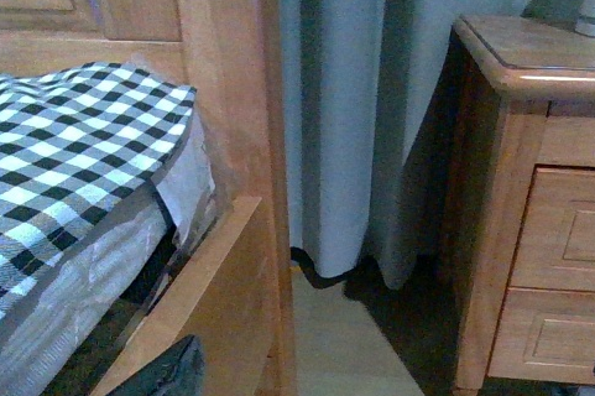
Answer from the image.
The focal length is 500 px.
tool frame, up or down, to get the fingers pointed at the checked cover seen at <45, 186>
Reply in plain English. Move the gripper down.
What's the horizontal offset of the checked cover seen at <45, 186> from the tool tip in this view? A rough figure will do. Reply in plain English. About 157 millimeters left, I think.
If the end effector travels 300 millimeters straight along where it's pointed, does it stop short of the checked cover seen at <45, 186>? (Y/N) N
